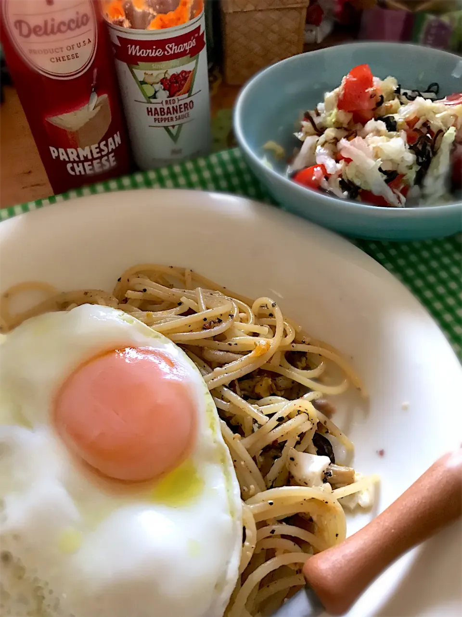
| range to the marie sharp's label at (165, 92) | 34 cm |
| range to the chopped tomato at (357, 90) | 35 cm |
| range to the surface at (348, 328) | 33 cm |
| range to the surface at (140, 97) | 34 cm |
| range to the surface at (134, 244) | 35 cm |
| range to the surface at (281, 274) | 34 cm |
